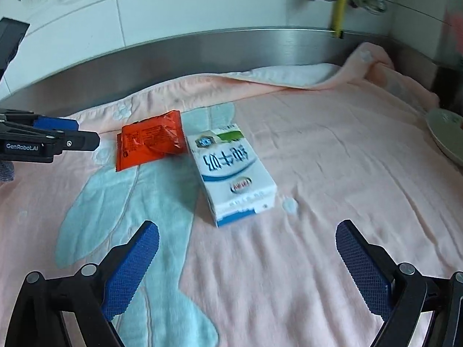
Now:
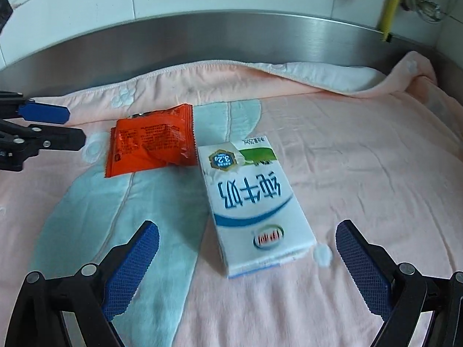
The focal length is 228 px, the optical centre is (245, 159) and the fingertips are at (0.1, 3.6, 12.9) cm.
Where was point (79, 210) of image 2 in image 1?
[97, 198]
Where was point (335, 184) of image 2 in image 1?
[297, 155]
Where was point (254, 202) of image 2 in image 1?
[229, 165]
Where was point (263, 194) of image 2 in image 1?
[235, 159]
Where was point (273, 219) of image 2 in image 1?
[243, 173]
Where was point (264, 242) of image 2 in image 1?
[238, 188]
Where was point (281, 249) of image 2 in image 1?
[250, 192]
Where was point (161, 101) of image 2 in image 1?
[154, 111]
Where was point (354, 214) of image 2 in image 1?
[314, 174]
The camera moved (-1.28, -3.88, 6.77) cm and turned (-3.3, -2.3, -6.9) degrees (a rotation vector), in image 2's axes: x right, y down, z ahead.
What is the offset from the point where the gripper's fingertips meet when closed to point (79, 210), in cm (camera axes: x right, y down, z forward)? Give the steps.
Same point in image 1: (97, 198)
Lens distortion: too large to triangulate
Depth ~ 18.3 cm
Right of the camera ~ -16.9 cm
Down from the camera ~ 5.1 cm
From the fingertips = (right, down, depth) - fingertips = (-16.9, 5.1, 18.3) - (0.1, 3.6, 12.9) = (-17.0, 1.5, 5.4) cm
Would the fingertips close on that exact spot? no
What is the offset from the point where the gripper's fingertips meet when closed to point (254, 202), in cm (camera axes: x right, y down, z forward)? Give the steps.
Same point in image 1: (229, 165)
Lens distortion: small
With the camera's turn undone = (229, 165) rotated by (3.3, 2.3, 6.9) degrees = (238, 150)
Disparity in y = 150 - 202 = -52 px
Pixels from centre = 150 - 159 = -9 px
Depth = (focal length * move down - pixels from centre * move ahead) / disparity = (228 * (-3.88) - (-9) * 6.77) / (-52) = (-884.64 - (-60.93)) / (-52) = -823.71 / (-52) = 15.8 cm
Right of the camera = (x - centre x) * depth / focal length = (254 - 245) * 15.8 / 228 = 0.6 cm
Down from the camera = (y - centre y) * depth / focal length = (202 - 159) * 15.8 / 228 = 3.0 cm
From the fingertips = (right, down, depth) - fingertips = (0.6, 3.0, 15.8) - (0.1, 3.6, 12.9) = (0.5, -0.6, 2.9) cm
Would the fingertips close on that exact spot? no
